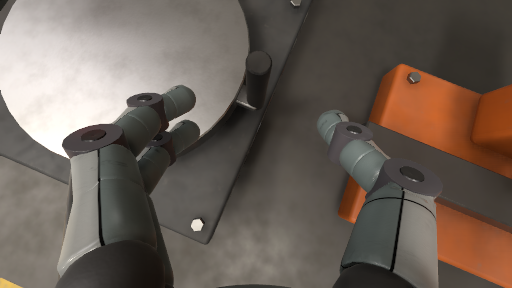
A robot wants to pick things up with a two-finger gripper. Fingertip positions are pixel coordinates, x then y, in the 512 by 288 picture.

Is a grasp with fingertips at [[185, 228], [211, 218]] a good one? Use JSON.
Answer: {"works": true}

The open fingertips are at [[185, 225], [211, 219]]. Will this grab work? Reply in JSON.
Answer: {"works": true}

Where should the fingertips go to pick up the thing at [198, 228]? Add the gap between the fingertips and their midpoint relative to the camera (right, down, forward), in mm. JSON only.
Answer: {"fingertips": [[189, 210], [208, 237]], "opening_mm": 38, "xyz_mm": [-66, 93, 233]}

